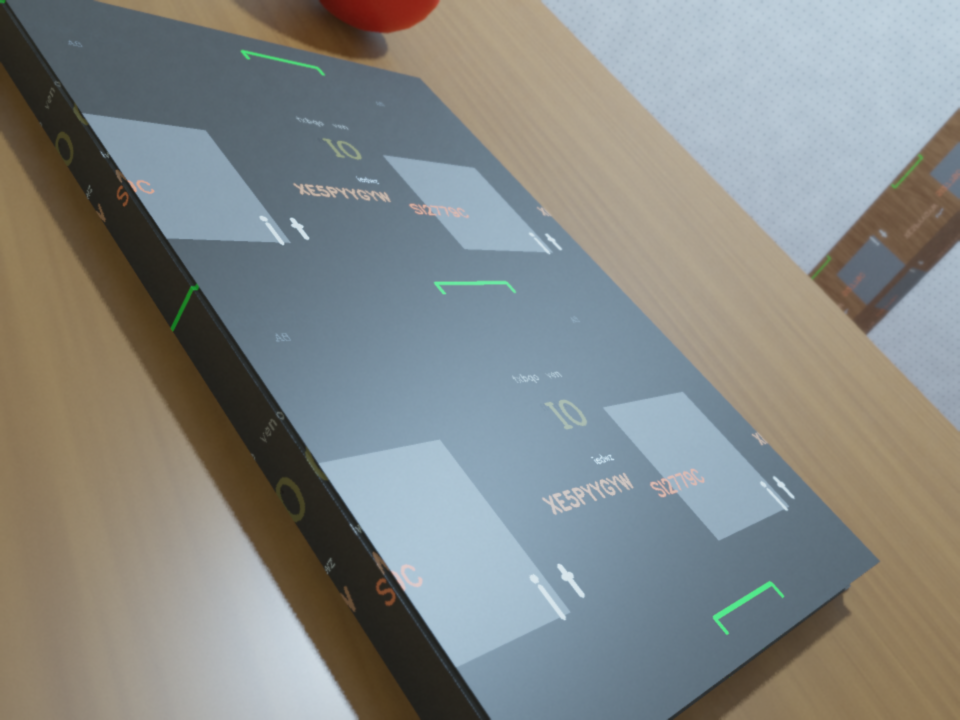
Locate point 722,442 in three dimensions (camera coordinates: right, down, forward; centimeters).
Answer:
(7.0, 2.4, 27.3)

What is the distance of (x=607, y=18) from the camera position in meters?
2.891

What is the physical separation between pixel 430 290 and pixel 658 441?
0.240 feet

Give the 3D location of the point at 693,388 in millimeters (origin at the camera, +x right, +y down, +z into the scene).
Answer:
(66, 9, 291)

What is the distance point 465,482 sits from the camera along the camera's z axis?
19.4 centimetres

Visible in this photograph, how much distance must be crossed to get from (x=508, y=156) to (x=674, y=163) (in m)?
0.179

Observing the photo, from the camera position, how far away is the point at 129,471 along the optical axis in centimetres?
16.7

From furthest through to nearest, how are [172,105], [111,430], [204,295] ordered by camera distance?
[172,105] > [204,295] > [111,430]

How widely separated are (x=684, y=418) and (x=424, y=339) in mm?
88

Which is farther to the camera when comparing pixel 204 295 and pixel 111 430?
pixel 204 295

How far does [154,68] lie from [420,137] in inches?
3.78

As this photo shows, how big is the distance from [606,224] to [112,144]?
0.231 m

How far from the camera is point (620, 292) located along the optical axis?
0.317 meters

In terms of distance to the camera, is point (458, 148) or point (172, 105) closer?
point (172, 105)

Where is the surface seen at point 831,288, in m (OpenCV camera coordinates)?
(0.585, -0.119, 1.570)

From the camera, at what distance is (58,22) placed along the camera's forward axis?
24.7 centimetres

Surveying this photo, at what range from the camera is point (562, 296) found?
0.289m

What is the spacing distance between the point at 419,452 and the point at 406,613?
0.040 m

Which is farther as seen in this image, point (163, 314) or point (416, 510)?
point (163, 314)

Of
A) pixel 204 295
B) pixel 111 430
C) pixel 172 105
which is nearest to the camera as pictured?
pixel 111 430

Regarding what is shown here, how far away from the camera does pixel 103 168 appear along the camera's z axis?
8.43 inches

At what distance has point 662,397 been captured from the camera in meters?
0.274

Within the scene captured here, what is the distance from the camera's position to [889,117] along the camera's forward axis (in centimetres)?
287.1
